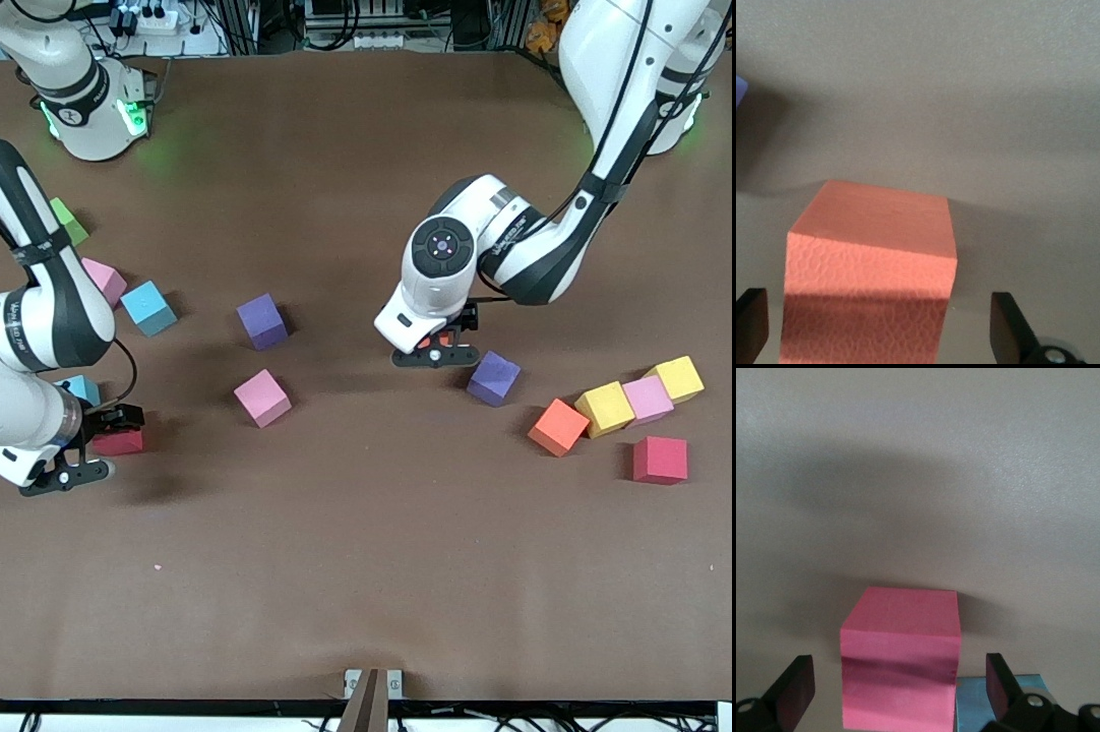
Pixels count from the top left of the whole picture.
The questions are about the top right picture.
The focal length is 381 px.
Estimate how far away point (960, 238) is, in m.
0.194
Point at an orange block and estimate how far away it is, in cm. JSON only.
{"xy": [870, 295], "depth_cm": 13.2}
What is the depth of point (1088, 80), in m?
0.172
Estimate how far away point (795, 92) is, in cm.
17.7
